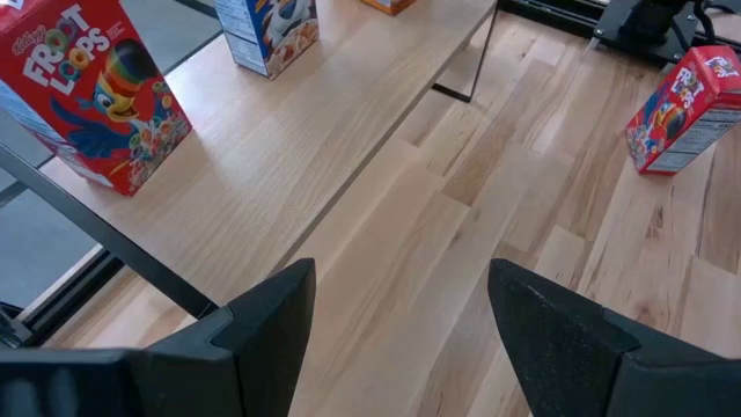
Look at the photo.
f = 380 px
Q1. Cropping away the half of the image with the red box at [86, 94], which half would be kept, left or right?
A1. Right

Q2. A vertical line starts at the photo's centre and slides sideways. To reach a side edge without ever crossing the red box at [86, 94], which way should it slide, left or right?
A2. Right

